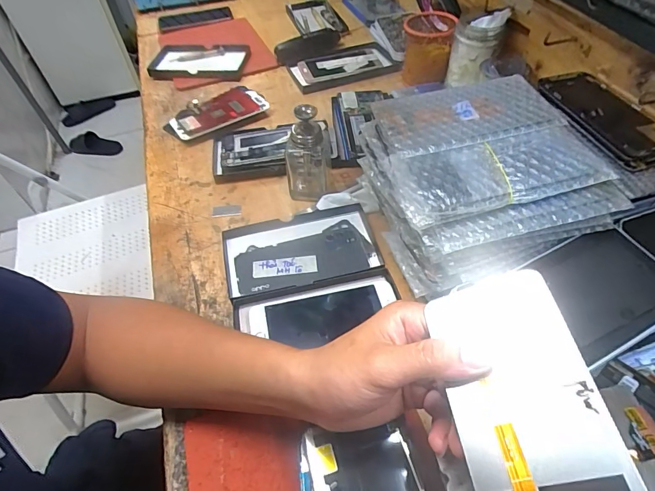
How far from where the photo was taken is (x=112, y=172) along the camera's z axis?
161.2 centimetres

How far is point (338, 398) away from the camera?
24.7 centimetres

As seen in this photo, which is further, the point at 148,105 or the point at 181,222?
the point at 148,105

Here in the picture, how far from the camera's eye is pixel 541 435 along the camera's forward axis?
0.739ft

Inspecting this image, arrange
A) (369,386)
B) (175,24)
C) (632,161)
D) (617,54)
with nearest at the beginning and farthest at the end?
(369,386), (632,161), (617,54), (175,24)

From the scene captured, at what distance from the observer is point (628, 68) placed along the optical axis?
0.450 m

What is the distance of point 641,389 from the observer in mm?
314

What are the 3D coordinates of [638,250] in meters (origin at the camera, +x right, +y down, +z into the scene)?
(0.284, 0.005, 0.368)

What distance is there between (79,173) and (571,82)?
1.689m

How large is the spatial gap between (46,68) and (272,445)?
1.879 metres

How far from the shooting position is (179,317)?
352 mm

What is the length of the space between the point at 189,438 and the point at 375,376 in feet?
0.699

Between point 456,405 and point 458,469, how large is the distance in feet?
0.337

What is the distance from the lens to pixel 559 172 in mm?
348

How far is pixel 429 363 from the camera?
8.85 inches

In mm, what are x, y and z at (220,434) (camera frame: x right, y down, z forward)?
(-94, 167, 355)

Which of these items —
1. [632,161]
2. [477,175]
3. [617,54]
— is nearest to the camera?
[477,175]

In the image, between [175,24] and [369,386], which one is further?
[175,24]

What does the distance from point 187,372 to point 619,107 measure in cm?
54.5

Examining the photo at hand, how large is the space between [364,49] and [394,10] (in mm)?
169

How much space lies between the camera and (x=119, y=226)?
0.893m

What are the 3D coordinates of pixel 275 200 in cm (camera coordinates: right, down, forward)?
(-7.1, -6.1, 55.1)

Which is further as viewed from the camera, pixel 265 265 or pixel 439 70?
pixel 439 70
